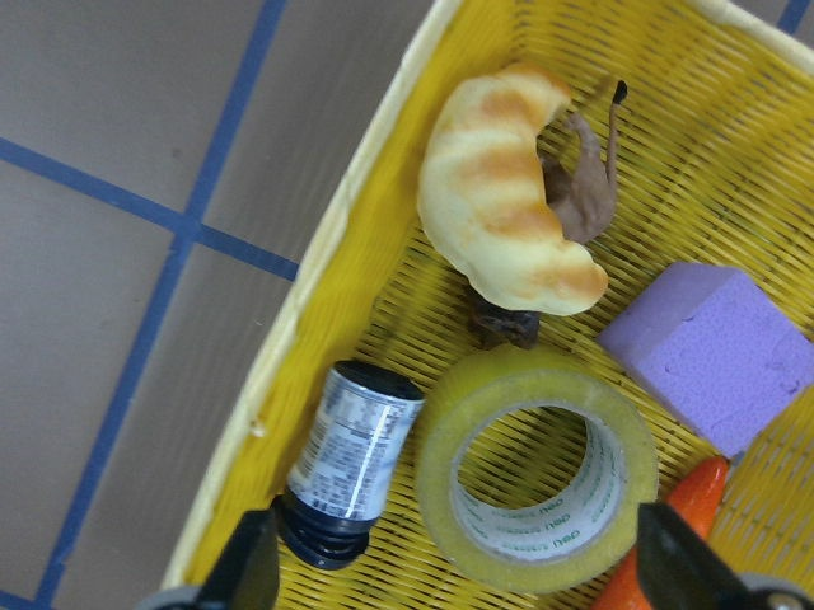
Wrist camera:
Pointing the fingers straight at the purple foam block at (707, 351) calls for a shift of 119 millimeters to the right and 26 millimeters up.
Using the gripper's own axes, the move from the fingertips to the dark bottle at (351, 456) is 38 millimeters to the left, 22 millimeters down and 104 millimeters forward.
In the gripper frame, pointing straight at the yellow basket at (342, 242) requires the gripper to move up.
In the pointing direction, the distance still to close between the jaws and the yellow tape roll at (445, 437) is 106 millimeters.
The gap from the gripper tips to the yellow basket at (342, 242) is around 123 millimeters.
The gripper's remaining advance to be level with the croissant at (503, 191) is 79 millimeters.
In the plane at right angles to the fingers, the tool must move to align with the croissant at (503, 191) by 24 millimeters to the right and 94 millimeters up.
